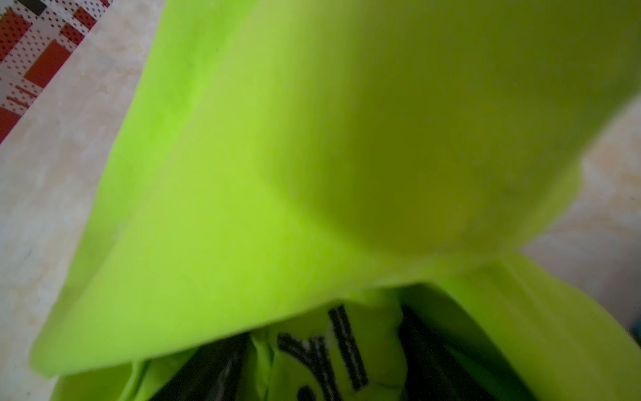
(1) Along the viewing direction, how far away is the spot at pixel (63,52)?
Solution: Somewhere near 13.8 in.
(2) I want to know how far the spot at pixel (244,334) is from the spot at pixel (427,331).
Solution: roughly 2.4 in
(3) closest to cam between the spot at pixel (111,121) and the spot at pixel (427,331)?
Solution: It looks like the spot at pixel (427,331) is nearer.
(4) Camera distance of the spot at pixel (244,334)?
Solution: Estimated at 2.8 in.
